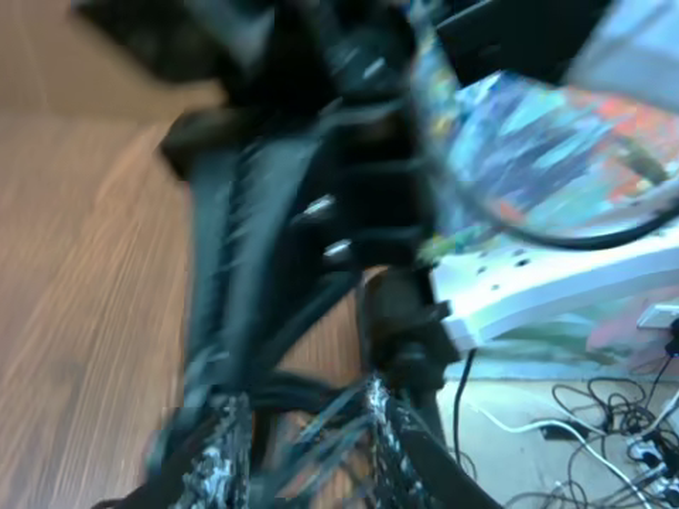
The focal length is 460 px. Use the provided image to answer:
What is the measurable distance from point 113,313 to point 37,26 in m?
0.523

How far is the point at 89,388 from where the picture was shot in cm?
44.7

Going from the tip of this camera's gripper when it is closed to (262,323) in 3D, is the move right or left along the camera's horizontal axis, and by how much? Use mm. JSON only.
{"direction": "left", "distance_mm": 18}

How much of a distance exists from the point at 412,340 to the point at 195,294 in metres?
0.239

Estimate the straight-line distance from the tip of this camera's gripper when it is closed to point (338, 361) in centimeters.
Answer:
42.0

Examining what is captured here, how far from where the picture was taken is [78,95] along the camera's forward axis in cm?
79.0

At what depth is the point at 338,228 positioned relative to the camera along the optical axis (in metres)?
0.166

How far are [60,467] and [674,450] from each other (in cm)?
163.3

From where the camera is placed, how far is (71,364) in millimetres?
463

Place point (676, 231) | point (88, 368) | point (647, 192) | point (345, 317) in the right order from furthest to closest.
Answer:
point (345, 317) > point (88, 368) > point (647, 192) > point (676, 231)

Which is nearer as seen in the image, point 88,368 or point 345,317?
point 88,368

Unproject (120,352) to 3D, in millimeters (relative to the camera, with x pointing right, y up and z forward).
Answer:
(-234, -105, 480)

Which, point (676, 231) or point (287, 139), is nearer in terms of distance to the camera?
point (287, 139)

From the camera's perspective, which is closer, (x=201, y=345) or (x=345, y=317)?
(x=201, y=345)

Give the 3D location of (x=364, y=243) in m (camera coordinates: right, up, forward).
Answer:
(0.009, 0.004, 0.176)

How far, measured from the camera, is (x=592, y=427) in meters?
1.450

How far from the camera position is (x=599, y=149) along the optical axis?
954 mm

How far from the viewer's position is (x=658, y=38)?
0.220m

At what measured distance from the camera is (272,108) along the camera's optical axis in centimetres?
16.3

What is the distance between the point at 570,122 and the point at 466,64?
2.698 feet

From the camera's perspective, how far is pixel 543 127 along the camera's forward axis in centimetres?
90.5

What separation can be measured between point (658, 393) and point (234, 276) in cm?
184.0

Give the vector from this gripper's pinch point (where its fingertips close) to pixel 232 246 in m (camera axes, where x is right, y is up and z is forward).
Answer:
(-0.027, 0.036, 0.042)

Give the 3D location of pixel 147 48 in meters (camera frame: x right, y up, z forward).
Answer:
(-0.058, 0.062, 0.136)

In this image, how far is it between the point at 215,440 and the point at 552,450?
156.0 centimetres

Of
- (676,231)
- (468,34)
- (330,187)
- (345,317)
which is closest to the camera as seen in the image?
(330,187)

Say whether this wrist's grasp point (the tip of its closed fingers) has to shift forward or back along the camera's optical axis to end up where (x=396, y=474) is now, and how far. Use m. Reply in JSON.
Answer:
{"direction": "back", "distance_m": 0.018}
